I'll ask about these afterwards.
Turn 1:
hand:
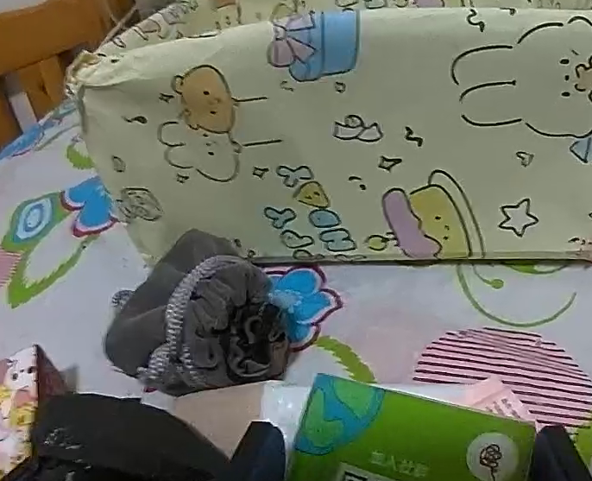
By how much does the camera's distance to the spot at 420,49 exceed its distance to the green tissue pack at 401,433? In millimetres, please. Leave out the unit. 47
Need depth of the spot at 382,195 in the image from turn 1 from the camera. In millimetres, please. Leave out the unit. 181
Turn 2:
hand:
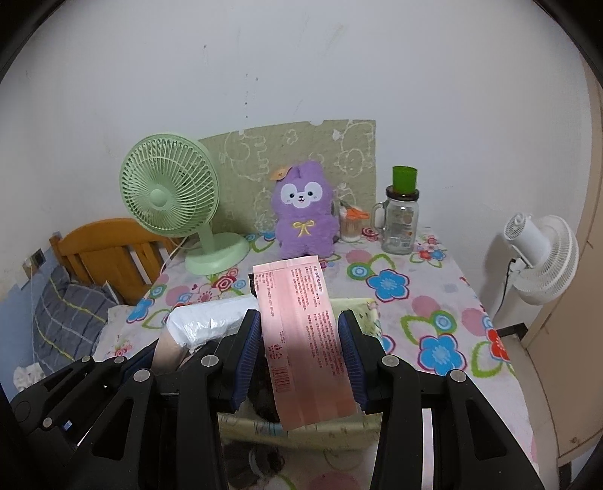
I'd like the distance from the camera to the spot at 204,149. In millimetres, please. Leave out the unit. 343
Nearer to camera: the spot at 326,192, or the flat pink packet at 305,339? flat pink packet at 305,339
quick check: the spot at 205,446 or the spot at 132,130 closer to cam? spot at 205,446
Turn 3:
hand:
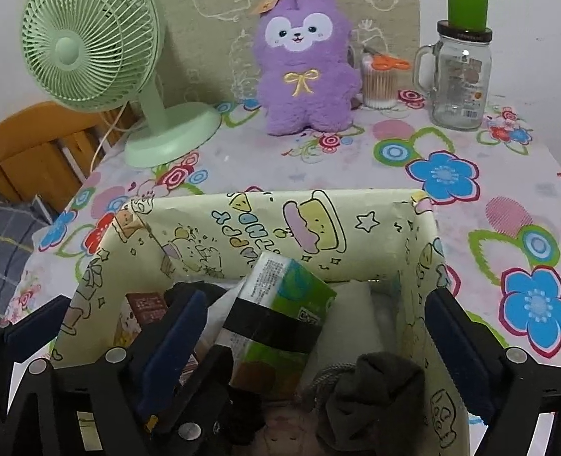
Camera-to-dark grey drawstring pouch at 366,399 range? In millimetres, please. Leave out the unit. 107
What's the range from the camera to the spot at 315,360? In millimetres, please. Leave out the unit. 170
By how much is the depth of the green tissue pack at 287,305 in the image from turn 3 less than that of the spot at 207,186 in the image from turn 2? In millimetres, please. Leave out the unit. 226
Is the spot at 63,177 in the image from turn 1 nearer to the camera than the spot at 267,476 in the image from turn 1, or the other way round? spot at 267,476 in the image from turn 1
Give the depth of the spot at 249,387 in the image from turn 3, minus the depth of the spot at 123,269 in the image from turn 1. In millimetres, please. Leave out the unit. -112
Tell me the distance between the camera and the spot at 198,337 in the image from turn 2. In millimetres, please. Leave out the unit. 113
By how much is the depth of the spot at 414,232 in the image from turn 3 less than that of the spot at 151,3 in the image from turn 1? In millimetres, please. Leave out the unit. 524
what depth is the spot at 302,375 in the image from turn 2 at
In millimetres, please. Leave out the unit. 102
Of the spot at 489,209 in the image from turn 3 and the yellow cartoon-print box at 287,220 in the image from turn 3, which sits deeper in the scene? spot at 489,209 in the image from turn 3
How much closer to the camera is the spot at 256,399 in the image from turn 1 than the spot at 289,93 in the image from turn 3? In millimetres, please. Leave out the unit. 215
